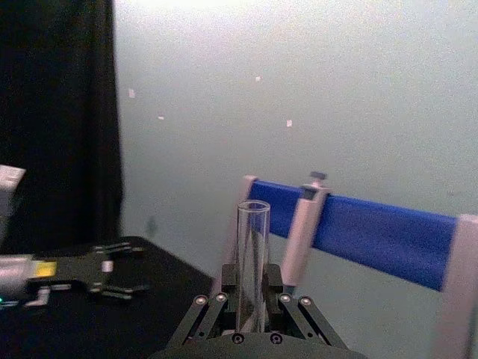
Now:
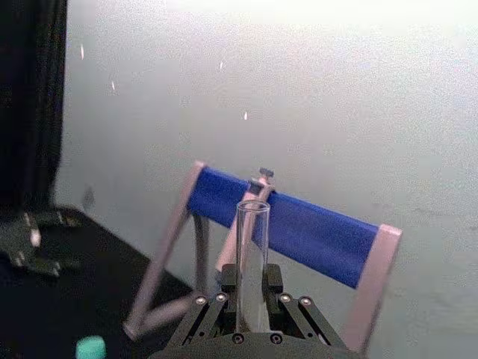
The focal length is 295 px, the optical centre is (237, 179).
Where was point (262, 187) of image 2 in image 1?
[316, 191]
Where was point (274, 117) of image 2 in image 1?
[319, 119]
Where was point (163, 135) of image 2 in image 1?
[212, 156]
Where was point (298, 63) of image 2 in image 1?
[335, 59]
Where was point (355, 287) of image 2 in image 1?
[439, 289]
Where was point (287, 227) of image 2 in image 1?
[349, 230]
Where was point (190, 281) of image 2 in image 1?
hidden
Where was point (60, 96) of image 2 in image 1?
[118, 135]
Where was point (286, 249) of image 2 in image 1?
[351, 253]
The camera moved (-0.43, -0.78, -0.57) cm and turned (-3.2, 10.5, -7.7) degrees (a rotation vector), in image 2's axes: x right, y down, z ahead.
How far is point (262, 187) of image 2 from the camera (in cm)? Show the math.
Same point in image 1: (316, 191)
Lens distortion: small
With the camera's turn undone = (316, 191) rotated by (3.2, -10.5, 7.7) degrees = (259, 181)
Disparity in y = 181 - 187 = -6 px, too small to triangulate
Depth by eye ≈ 35.6 cm
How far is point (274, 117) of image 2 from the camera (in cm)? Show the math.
Same point in image 1: (319, 119)
Lens distortion: small
With the camera's turn undone = (319, 119) rotated by (3.2, -10.5, 7.7) degrees = (272, 112)
Disparity in y = 112 - 117 = -5 px, too small to triangulate
Depth by eye ≈ 49.4 cm
